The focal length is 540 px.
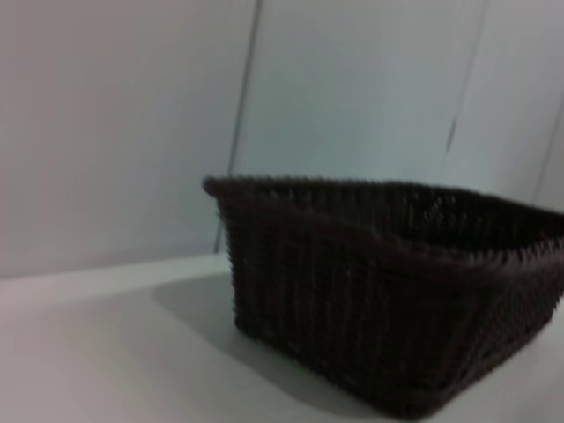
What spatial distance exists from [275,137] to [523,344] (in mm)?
345

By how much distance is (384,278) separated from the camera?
35.8 cm

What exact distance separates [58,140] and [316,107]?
311mm

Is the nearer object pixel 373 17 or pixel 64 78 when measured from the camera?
pixel 64 78

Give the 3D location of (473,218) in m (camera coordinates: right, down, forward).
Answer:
(0.252, 0.005, 0.689)

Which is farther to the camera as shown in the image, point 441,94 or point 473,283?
point 441,94

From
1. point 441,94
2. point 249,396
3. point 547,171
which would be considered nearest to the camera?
point 249,396

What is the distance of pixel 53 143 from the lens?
0.489 meters

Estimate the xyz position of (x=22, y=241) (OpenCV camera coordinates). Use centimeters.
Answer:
(-23.3, 2.5, 49.9)

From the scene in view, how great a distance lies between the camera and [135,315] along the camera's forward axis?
479 mm

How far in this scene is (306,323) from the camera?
1.396 ft

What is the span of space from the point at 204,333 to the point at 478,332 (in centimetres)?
22.7

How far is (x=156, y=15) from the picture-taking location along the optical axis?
1.672 ft

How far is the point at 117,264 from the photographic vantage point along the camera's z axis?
57.6 centimetres

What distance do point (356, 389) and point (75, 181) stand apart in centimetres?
31.7

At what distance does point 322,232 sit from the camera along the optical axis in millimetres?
376

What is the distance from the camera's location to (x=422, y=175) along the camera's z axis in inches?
33.95

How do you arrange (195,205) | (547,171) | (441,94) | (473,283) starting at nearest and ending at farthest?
(473,283)
(195,205)
(441,94)
(547,171)

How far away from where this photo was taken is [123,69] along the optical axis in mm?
509

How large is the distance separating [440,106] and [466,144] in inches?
4.73

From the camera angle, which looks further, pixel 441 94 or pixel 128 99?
pixel 441 94

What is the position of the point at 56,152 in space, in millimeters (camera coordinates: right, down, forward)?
(-200, -56, 493)

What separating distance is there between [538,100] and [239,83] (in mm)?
691
